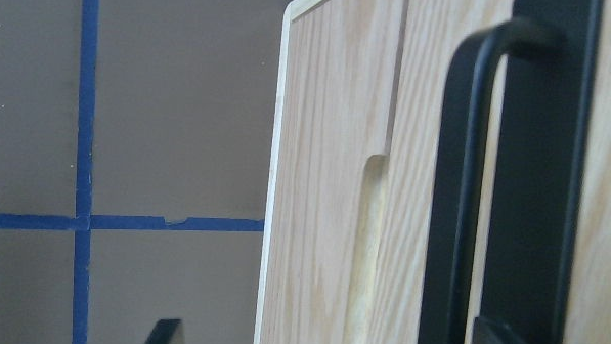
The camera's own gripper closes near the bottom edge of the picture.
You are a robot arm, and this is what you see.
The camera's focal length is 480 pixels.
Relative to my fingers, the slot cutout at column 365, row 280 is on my right.
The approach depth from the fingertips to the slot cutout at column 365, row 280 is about 2.9 in.
